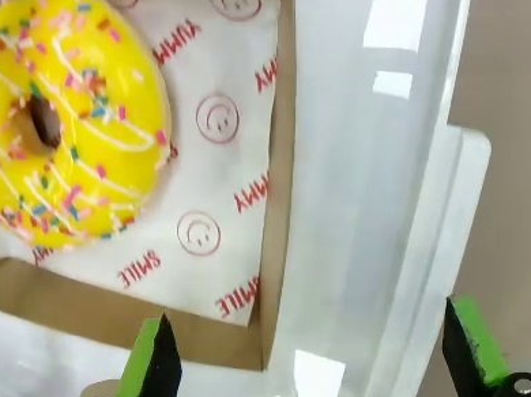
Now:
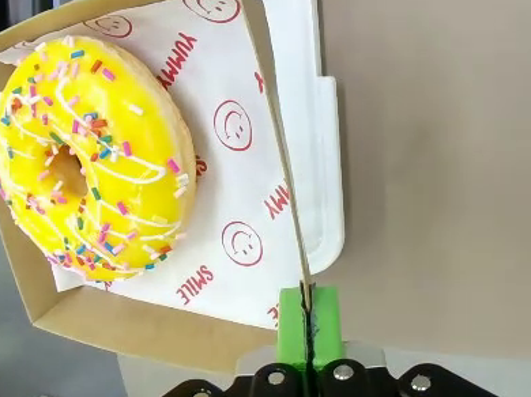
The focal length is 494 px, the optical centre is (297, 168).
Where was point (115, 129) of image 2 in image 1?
moved
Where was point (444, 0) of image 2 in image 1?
out of view
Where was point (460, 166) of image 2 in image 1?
out of view
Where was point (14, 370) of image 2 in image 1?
out of view
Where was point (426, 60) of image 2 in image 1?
out of view
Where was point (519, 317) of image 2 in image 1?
out of view
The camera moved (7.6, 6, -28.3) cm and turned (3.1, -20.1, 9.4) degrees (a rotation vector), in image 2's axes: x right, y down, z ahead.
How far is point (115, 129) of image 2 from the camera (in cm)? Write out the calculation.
In image 1: it moved, so can't triangulate
Estimated depth: about 14.5 cm
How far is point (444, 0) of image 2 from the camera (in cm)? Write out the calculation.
In image 1: out of view, so can't triangulate
Estimated depth: about 37.3 cm
